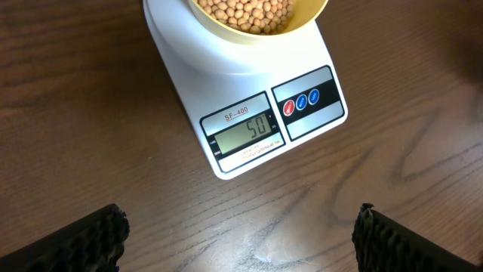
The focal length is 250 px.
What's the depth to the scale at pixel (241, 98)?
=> approximately 223mm
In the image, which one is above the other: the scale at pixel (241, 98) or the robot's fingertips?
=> the scale at pixel (241, 98)
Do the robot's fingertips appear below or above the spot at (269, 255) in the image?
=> above
